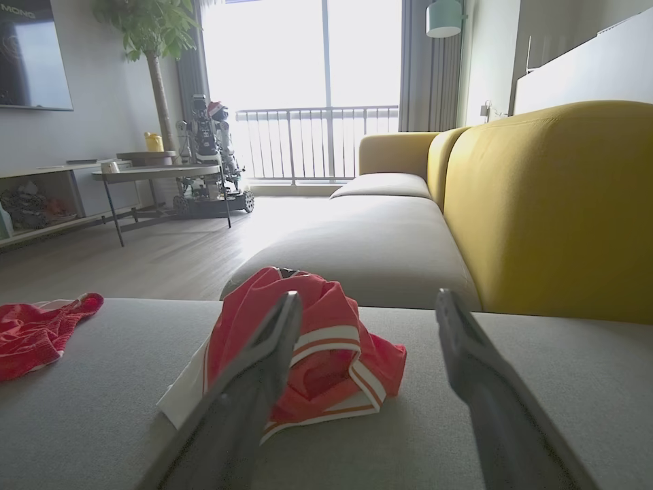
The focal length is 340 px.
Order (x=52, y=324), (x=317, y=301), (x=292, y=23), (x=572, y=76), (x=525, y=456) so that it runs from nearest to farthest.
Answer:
(x=525, y=456) → (x=317, y=301) → (x=52, y=324) → (x=572, y=76) → (x=292, y=23)

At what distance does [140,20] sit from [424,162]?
97.32 inches

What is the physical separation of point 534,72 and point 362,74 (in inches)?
96.26

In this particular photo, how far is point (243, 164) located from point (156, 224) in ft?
4.694

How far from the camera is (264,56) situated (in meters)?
3.573

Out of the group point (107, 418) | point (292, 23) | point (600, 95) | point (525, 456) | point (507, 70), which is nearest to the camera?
point (525, 456)

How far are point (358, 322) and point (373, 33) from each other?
372.5 cm

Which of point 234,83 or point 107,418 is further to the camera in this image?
point 234,83

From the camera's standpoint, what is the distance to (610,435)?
24.9cm

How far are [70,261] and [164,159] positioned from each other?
1.185 m

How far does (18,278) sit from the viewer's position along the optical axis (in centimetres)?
187.7

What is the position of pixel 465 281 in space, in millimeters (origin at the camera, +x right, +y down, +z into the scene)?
(290, 77, 680)

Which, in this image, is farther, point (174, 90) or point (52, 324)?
point (174, 90)

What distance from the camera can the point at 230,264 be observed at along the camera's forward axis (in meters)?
1.880

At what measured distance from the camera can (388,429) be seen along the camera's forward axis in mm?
279

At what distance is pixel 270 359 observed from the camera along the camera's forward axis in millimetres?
85

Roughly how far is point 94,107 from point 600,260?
11.075 ft

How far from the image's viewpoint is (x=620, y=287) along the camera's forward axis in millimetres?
497

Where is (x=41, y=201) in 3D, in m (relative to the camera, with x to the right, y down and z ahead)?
(-1.851, -0.281, 2.333)

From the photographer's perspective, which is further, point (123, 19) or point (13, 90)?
point (123, 19)

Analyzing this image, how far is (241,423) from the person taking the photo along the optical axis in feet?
0.235

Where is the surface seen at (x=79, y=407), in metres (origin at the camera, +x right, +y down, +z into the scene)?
(-0.238, 0.157, 0.343)

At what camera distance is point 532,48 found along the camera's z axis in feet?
4.760
